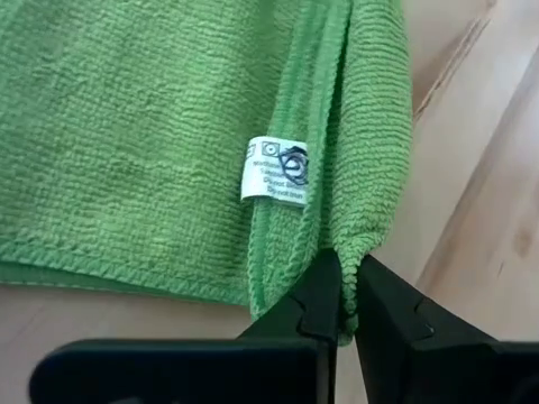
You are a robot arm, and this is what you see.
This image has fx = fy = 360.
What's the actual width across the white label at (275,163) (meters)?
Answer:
0.019
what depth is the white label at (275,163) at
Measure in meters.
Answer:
0.109
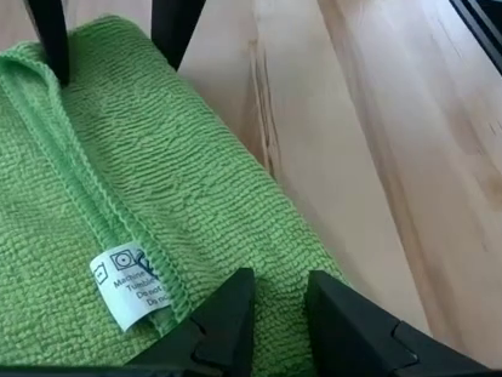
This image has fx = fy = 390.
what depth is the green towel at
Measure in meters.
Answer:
0.123
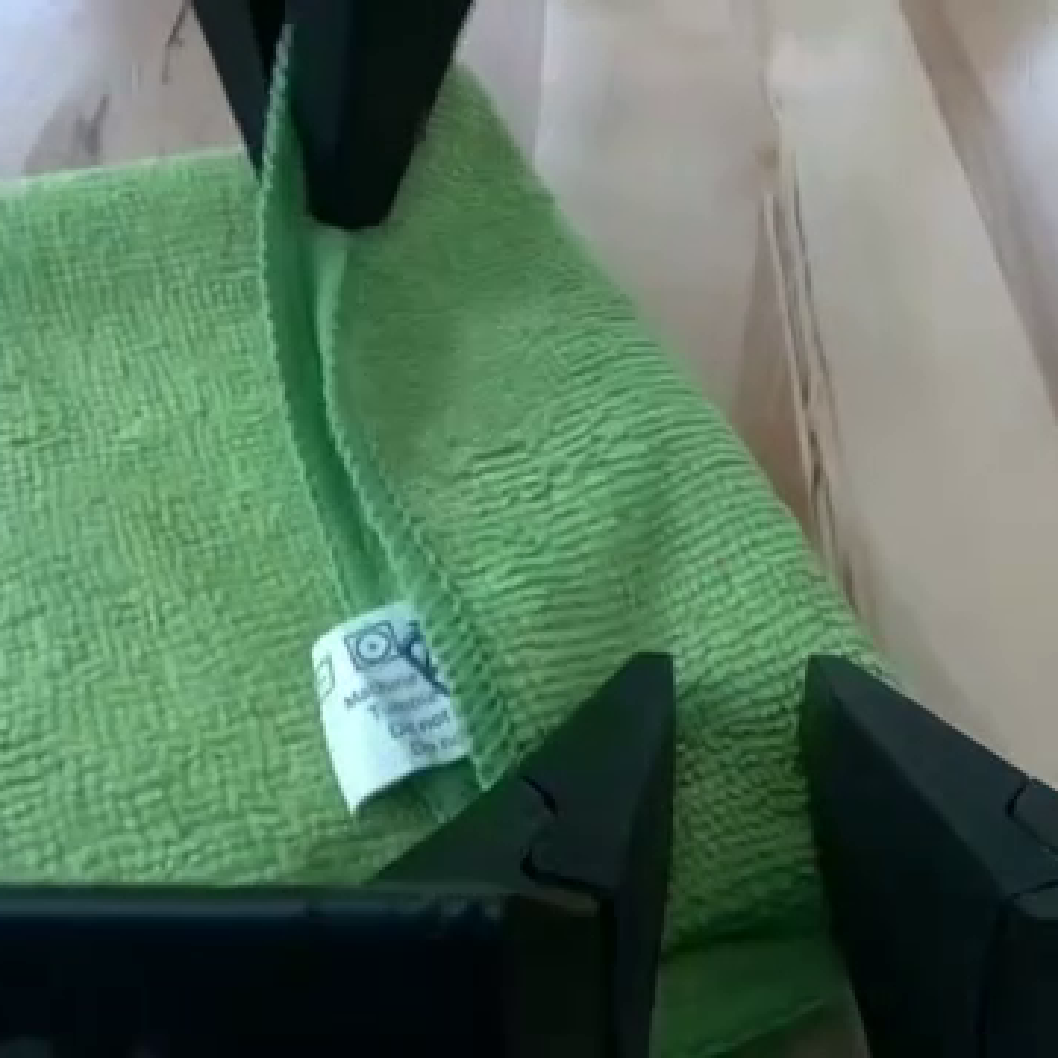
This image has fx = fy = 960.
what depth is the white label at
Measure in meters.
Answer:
0.106
